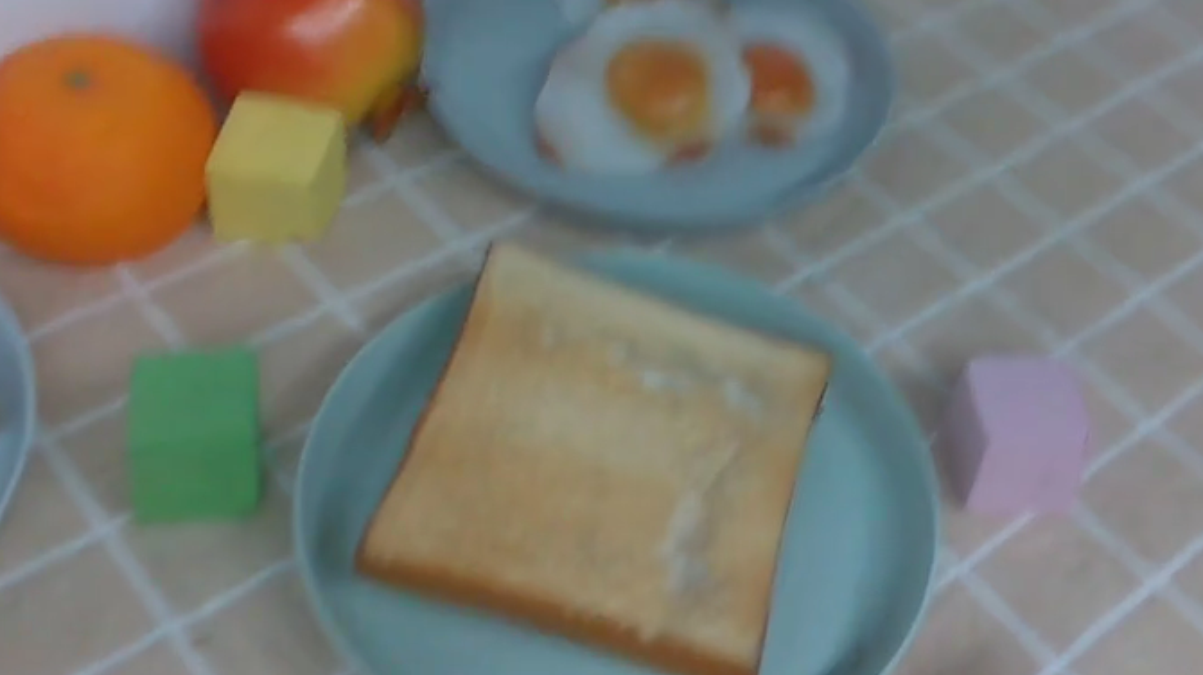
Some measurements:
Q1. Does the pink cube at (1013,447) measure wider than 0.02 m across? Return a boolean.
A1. True

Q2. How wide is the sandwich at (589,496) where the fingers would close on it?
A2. Looks like 0.109 m.

